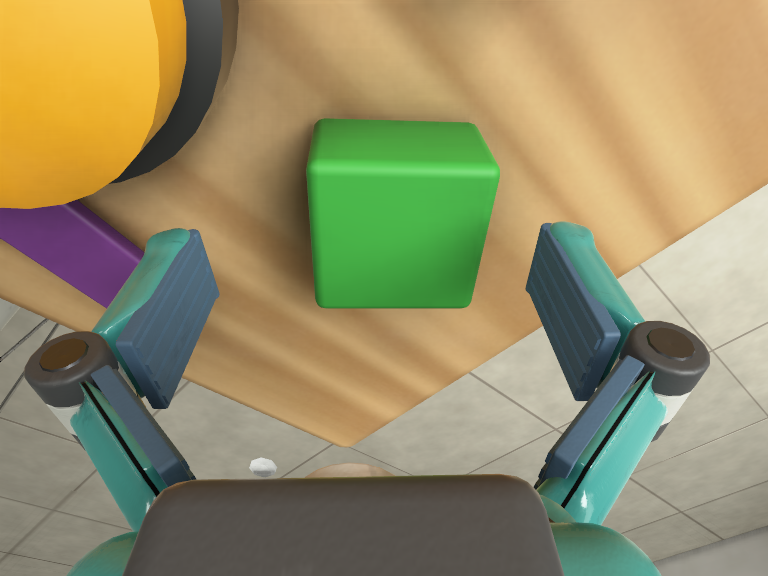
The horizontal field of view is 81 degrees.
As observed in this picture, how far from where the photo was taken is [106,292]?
0.199 metres

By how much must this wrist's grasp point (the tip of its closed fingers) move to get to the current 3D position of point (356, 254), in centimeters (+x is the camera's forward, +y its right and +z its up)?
(1.7, -0.6, 0.2)

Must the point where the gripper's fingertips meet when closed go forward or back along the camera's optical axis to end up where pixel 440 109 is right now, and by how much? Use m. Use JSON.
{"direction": "forward", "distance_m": 0.027}

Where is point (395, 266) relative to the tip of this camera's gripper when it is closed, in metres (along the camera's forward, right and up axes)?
(0.022, 0.008, -0.001)

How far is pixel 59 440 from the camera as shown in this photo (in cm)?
163.4

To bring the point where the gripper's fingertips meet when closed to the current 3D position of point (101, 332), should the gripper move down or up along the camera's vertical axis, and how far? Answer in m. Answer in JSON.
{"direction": "down", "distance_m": 0.019}

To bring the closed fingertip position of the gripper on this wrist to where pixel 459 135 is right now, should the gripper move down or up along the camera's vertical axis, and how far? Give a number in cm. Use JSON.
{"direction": "up", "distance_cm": 4.3}

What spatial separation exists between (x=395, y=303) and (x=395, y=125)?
0.208 feet

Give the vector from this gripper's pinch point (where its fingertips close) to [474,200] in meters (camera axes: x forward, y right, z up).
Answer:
(0.006, 0.032, 0.019)

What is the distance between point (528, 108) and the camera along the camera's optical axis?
16.4cm

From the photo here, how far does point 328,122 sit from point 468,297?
80 millimetres

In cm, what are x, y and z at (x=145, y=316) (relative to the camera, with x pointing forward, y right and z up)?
(10.1, -5.3, -0.6)

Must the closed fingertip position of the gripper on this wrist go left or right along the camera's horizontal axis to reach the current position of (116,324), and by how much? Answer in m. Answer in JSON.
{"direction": "left", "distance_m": 0.055}

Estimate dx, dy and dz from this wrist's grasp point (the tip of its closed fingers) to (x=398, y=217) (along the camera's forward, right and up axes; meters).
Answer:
(0.009, 0.008, 0.014)

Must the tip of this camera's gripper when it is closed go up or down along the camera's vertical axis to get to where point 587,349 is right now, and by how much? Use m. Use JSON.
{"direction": "down", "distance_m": 0.023}

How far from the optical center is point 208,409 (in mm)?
1559

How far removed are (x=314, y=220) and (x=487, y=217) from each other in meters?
0.056

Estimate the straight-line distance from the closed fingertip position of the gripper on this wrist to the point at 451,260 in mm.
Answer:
34

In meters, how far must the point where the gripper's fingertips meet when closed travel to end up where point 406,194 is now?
0.023

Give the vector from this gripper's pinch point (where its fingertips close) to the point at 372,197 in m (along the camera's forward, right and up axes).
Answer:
(0.004, 0.000, 0.019)
